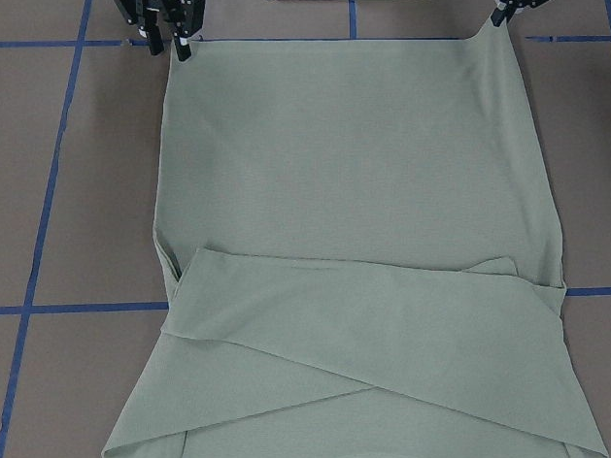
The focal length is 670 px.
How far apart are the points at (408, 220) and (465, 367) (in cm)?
20.2
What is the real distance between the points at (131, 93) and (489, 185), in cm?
51.4
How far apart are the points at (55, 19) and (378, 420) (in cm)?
74.3
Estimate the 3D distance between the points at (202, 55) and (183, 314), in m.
0.39
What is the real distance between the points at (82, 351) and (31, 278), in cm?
11.9
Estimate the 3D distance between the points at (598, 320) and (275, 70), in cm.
56.2
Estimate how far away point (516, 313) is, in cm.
82.3
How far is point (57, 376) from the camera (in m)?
0.78
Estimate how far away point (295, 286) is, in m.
0.83
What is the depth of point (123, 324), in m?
0.81
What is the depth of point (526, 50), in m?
1.00
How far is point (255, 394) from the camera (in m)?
0.78
